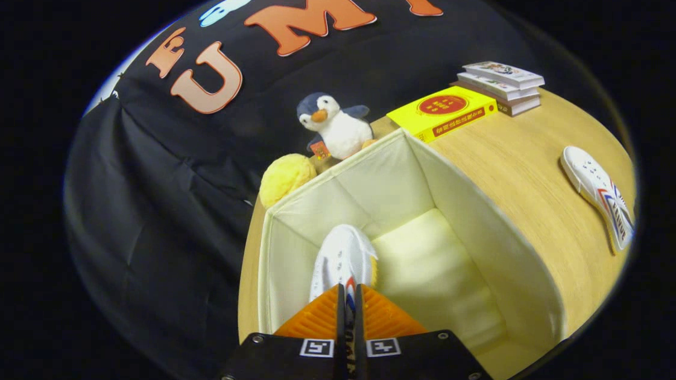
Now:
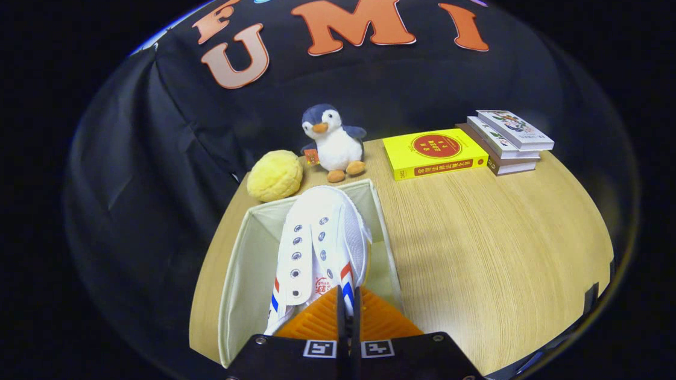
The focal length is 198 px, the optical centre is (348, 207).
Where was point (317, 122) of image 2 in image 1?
[314, 110]
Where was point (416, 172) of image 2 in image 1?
[435, 132]
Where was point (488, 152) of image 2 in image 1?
[493, 97]
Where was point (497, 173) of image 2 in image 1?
[512, 114]
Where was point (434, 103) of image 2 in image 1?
[419, 70]
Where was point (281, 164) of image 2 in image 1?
[291, 166]
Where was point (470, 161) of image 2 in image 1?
[481, 109]
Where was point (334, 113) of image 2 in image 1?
[329, 98]
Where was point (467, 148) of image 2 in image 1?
[472, 99]
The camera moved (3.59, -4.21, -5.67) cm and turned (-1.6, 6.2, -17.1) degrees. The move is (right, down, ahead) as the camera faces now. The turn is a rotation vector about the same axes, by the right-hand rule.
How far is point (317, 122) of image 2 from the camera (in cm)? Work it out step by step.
Same point in image 1: (314, 110)
Lens distortion: too large to triangulate
Estimated depth: about 42.5 cm
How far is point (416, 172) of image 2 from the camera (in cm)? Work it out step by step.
Same point in image 1: (435, 132)
Lens distortion: too large to triangulate
Estimated depth: about 45.5 cm
